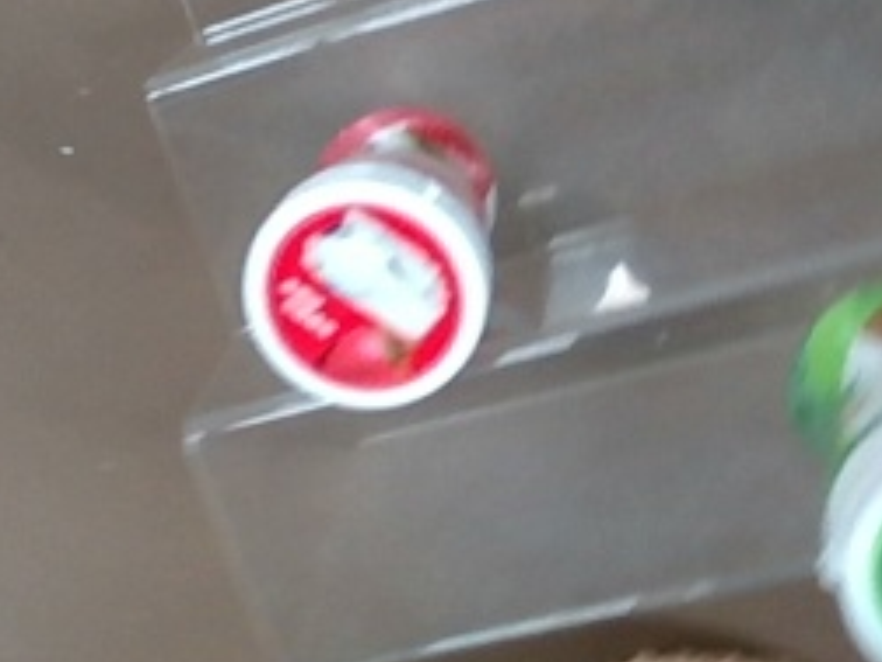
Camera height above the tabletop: 45.0 cm
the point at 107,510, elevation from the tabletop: 0.0 cm
